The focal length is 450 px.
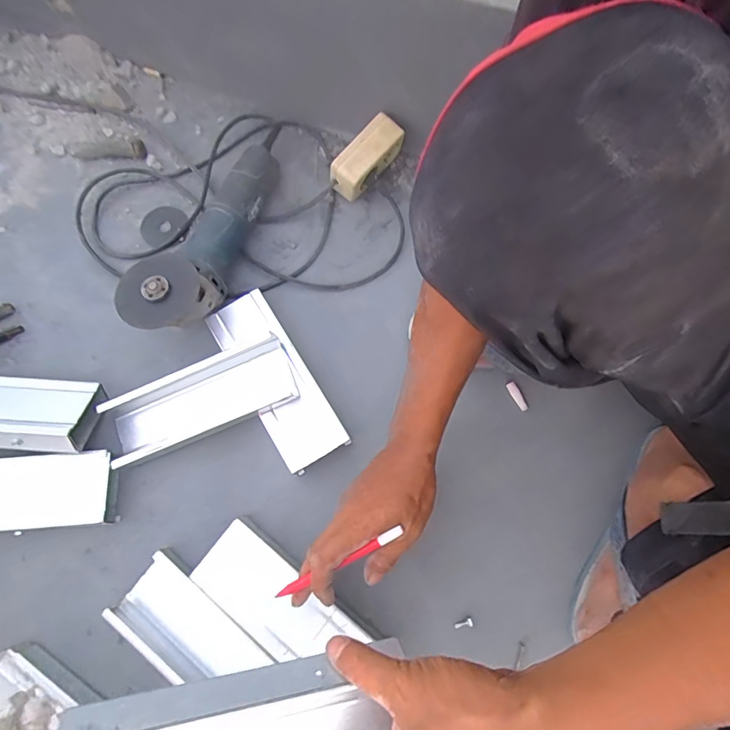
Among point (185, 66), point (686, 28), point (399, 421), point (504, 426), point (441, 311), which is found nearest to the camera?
point (686, 28)

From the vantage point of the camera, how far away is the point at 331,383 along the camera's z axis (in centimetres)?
56.6

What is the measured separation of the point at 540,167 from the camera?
0.143 metres

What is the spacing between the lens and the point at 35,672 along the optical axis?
44.7cm

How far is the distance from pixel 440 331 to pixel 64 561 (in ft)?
1.557

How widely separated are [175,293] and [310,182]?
0.879 ft

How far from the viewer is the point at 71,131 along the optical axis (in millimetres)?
658

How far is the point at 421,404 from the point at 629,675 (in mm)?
238

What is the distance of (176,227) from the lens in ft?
2.040

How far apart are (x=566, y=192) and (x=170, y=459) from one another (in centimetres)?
52.2

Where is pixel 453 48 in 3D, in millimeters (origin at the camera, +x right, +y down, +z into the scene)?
(116, -414, 595)

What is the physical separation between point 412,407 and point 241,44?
603 mm

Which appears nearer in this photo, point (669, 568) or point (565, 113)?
point (565, 113)

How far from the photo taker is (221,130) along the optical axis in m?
0.650

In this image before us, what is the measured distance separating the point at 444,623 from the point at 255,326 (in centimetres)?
40.2

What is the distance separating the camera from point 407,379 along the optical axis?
430 millimetres

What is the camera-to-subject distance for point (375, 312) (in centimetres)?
59.7

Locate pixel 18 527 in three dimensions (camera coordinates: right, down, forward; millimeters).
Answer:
(-369, 173, 485)

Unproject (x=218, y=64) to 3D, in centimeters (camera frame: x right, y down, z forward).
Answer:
(-22.2, -45.4, 68.8)

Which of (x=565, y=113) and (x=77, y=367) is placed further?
(x=77, y=367)

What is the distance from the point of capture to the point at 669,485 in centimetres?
44.0

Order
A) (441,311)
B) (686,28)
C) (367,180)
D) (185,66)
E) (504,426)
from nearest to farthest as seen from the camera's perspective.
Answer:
(686,28) → (441,311) → (504,426) → (367,180) → (185,66)

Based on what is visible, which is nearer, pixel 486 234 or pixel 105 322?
pixel 486 234
